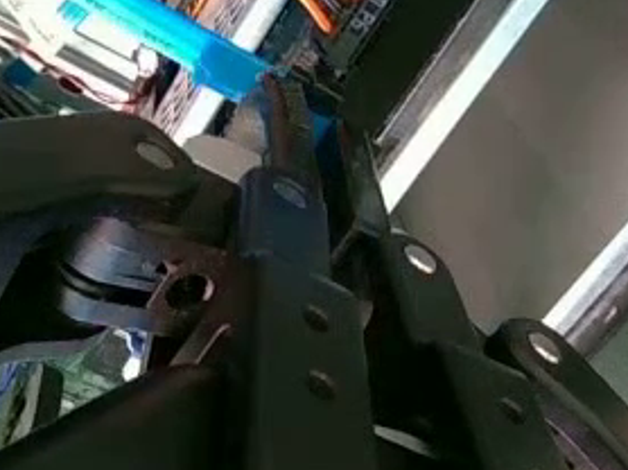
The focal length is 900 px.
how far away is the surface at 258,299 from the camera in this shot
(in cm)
Somewhere near 9.5 cm.

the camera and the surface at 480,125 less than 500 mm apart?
Yep

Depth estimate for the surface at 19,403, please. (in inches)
About 12.8 in.

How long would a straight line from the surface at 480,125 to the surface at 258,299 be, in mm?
Approximately 210 mm.

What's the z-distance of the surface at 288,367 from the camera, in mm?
Roughly 87 mm.

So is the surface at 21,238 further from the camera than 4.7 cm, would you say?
Yep

